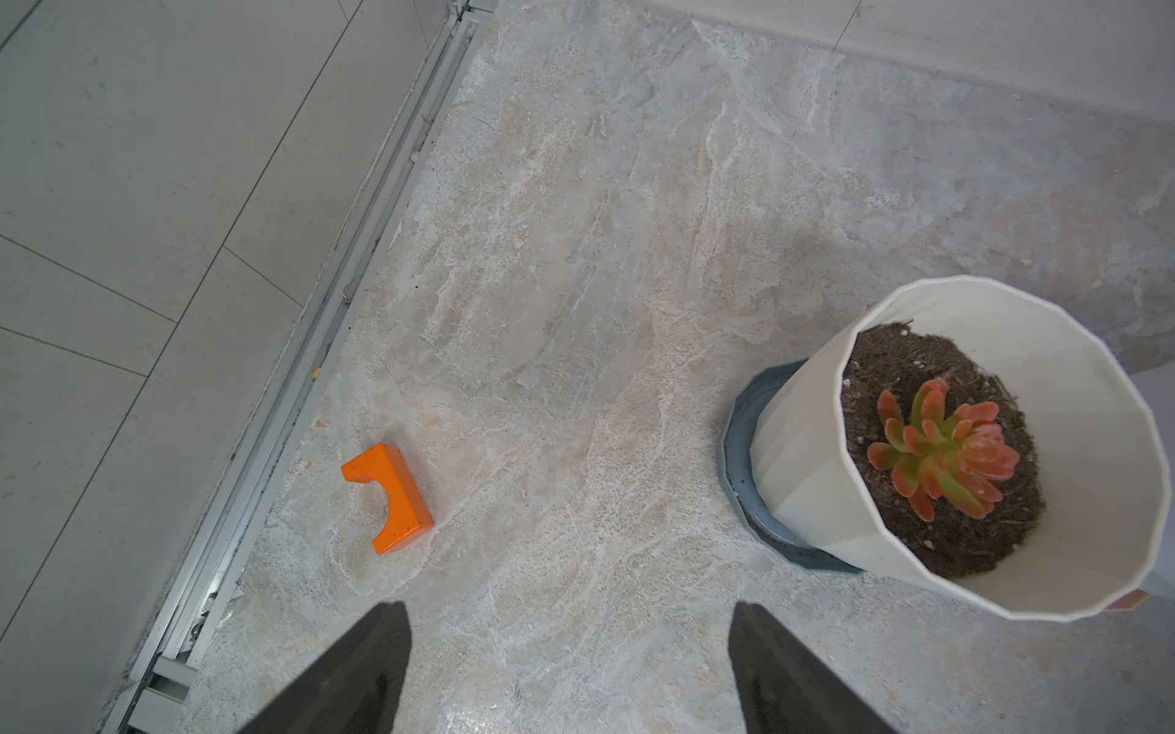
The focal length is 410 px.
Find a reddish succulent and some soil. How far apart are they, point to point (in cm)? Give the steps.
Reddish succulent: pixel (944, 457), depth ~ 19.8 cm
Soil: pixel (961, 546), depth ~ 20.3 cm
Gap in the image plane ~ 4.4 cm
Depth gap = 20.3 - 19.8 = 0.5 cm
Straight-line distance = sqrt(gap in the image plane**2 + depth gap**2) = sqrt(4.4**2 + 0.5**2) = 4.4 cm
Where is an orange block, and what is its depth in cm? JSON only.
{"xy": [381, 465], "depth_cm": 26.5}
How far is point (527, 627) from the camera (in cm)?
26.7
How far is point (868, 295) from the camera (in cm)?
33.2
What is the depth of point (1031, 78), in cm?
39.3
